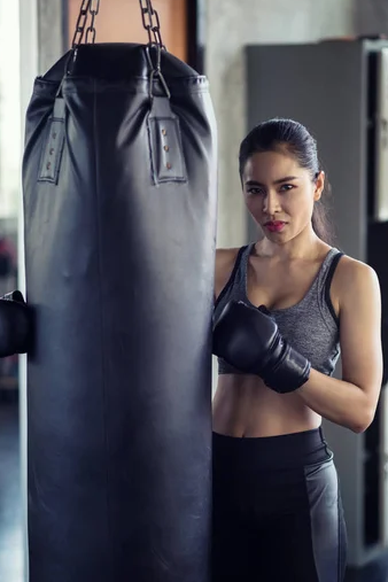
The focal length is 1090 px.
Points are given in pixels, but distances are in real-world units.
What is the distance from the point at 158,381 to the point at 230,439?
1.07ft

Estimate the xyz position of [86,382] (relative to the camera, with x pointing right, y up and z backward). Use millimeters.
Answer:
(-192, -164, -1940)

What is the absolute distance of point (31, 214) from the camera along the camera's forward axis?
2.05 meters

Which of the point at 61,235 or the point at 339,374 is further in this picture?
the point at 339,374

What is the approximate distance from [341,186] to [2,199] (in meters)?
3.06

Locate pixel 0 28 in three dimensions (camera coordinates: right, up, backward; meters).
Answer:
(-1.12, 1.52, -6.30)

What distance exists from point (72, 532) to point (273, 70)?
2629 millimetres

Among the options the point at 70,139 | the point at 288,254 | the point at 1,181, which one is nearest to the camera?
the point at 70,139

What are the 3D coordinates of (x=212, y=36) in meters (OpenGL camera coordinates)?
(0.07, 0.98, -4.17)

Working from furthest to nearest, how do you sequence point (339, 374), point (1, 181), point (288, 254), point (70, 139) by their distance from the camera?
point (1, 181)
point (339, 374)
point (288, 254)
point (70, 139)

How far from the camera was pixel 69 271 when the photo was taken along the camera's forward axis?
6.38 feet

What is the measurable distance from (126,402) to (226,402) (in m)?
0.38

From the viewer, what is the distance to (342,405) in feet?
6.86

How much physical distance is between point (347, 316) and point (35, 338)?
2.01 feet

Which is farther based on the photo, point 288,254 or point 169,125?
point 288,254

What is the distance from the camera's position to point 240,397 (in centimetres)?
222

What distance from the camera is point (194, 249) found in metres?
1.99

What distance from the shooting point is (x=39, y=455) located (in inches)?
80.8

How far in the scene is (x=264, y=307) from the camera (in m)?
2.21

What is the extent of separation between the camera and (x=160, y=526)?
197 centimetres

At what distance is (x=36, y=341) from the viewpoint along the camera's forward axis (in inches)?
80.7

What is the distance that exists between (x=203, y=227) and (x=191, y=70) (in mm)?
290
